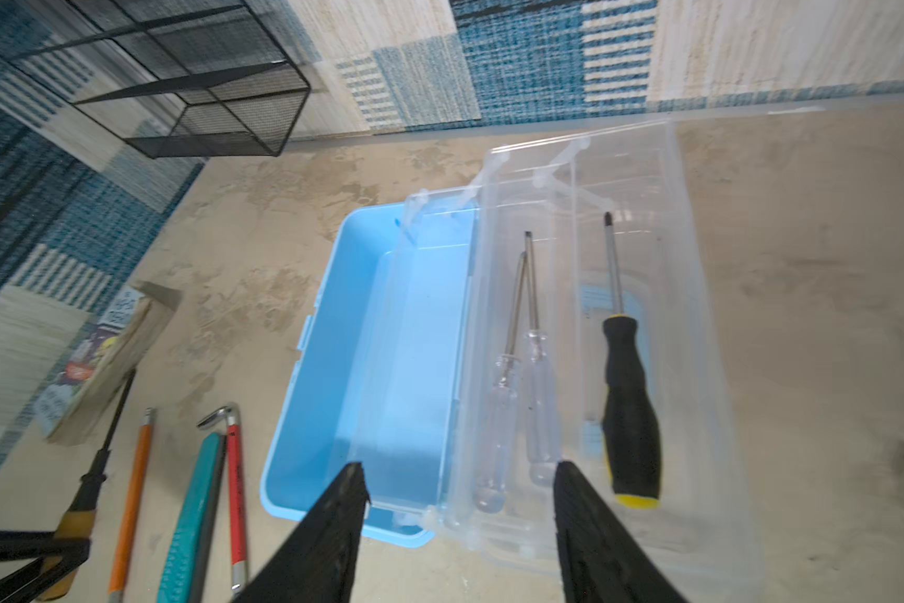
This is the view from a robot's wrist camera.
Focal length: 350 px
Operator: how far the black-and-yellow-handled screwdriver located at (630, 400) from gripper fingers
Measure in cm. No need to be exact.
Robot: about 11 cm
